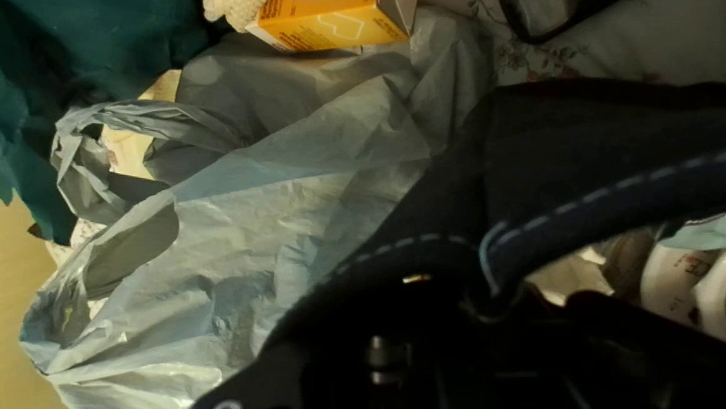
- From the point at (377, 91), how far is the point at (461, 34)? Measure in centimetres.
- 7.2 cm
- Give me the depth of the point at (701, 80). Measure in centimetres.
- 26.7 cm
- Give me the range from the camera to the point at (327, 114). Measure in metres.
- 0.347 m
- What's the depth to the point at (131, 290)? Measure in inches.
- 10.1 in
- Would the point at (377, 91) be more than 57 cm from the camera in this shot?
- no
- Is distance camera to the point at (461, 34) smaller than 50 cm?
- yes
